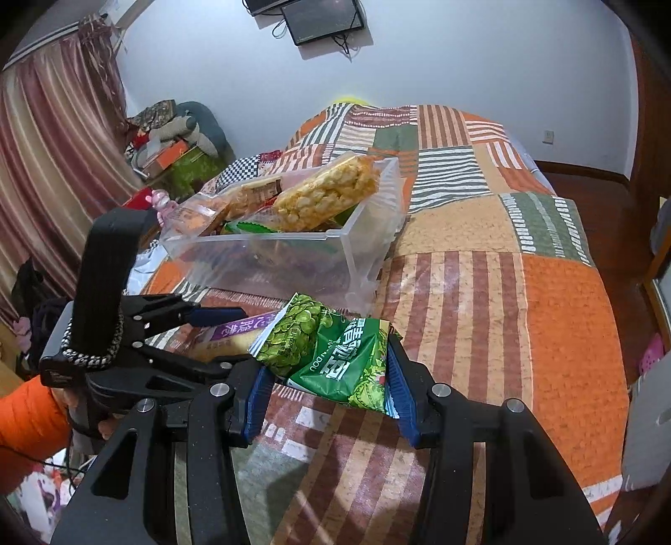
the spot at pixel column 433, row 137 z distance from camera ... 50 centimeters
the spot at pixel column 265, row 199 depth from viewpoint ... 29 centimeters
camera-to-spot at pixel column 173, row 180 distance ... 136 centimeters
closer to viewer the spot at pixel column 269, row 437 vs the spot at pixel column 377, row 487 ... the spot at pixel column 377, row 487
less depth (the spot at pixel column 230, row 342 vs the spot at pixel column 420, row 225) ... the spot at pixel column 230, row 342
spatial distance the spot at pixel column 377, row 487 to the spot at pixel column 230, row 342 ... 14 centimeters
the spot at pixel column 265, row 199 / the spot at pixel column 173, row 180 distance ... 151 centimeters
